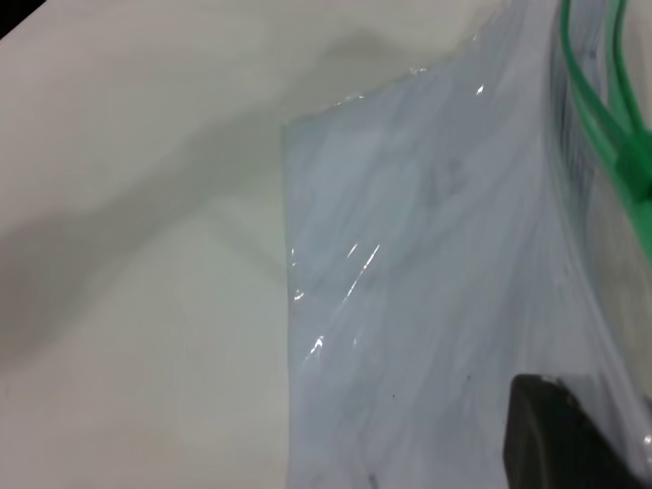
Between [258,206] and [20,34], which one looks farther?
[20,34]

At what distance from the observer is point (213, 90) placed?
442 millimetres

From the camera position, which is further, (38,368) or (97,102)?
(97,102)

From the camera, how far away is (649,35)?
0.297 m

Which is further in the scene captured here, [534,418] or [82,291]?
[82,291]

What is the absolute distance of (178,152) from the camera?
42.6 cm

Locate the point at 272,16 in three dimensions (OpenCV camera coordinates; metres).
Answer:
(-0.035, -0.169, 0.452)

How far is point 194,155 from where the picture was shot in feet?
1.367

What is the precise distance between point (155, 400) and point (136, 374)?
24mm

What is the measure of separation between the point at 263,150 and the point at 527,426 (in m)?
0.308

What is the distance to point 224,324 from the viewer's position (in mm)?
336

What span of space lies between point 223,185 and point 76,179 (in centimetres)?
14.1

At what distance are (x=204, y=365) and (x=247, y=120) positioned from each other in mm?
168

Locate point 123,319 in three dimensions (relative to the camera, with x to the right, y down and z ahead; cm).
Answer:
(-11.7, 4.1, 37.0)

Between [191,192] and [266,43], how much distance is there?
0.125 m

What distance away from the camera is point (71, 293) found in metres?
0.401

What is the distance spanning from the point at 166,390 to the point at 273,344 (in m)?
0.066

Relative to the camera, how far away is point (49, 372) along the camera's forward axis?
0.376 m

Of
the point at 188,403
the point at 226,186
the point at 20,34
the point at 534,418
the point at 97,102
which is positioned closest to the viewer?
the point at 534,418

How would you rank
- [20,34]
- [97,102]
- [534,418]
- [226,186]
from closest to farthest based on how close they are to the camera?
[534,418] < [226,186] < [97,102] < [20,34]

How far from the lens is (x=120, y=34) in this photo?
0.536m

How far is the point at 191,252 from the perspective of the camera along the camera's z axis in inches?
14.72

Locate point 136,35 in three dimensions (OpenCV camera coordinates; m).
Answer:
(-0.155, -0.180, 0.524)
